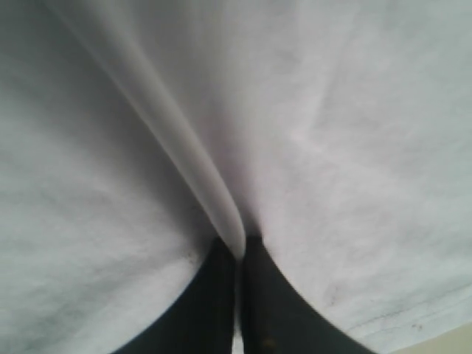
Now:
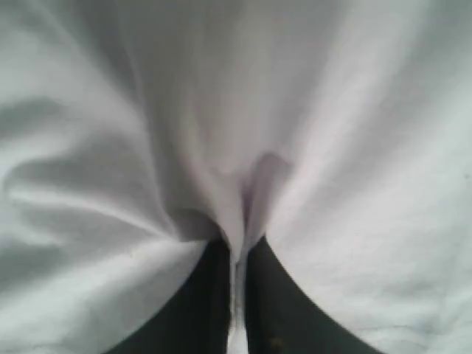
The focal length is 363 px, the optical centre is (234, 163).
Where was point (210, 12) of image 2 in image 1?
out of view
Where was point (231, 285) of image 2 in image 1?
on the gripper
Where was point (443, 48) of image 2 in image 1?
out of view
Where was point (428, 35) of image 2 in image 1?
out of view
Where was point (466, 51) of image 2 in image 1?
out of view
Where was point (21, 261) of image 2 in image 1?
out of view
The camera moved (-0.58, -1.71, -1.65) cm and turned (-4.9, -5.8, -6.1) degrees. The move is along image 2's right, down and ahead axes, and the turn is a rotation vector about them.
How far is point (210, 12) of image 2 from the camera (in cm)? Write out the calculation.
In image 1: out of view, so can't triangulate
Depth by eye ≈ 9.1 cm
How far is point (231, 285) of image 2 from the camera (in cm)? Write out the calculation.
In image 1: it moves with the camera, so can't triangulate
Depth by eye ≈ 8.8 cm
